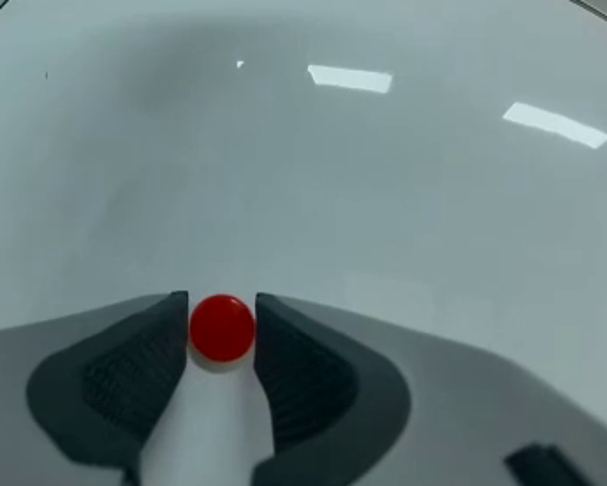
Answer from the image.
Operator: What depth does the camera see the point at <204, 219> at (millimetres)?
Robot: 131
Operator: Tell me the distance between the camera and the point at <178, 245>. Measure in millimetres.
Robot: 128
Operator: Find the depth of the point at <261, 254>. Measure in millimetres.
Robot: 130
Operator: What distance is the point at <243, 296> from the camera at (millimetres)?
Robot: 126
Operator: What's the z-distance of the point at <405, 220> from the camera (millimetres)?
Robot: 138
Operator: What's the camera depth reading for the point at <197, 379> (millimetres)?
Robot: 120
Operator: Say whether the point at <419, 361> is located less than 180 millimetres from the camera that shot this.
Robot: Yep
